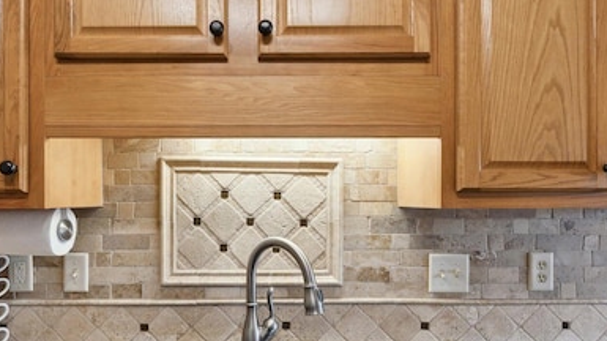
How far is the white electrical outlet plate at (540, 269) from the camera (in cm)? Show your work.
Edges: (540, 251), (540, 291)
Actual size: about 11.7 cm
Apparent size = 291 - 251 = 40 px
Focal length: about 450 px
Distance = focal length * actual size / apparent size = 450 * 11.7 / 40 = 131.6 cm
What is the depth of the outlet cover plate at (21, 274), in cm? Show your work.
Edges: (21, 255), (21, 293)
Actual size: about 11.0 cm
Apparent size = 293 - 255 = 38 px
Distance = focal length * actual size / apparent size = 450 * 11.0 / 38 = 130.3 cm
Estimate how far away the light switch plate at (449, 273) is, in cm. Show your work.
Edges: (428, 273), (469, 273)
Actual size: about 12.2 cm
Apparent size = 469 - 428 = 41 px
Distance = focal length * actual size / apparent size = 450 * 12.2 / 41 = 133.9 cm
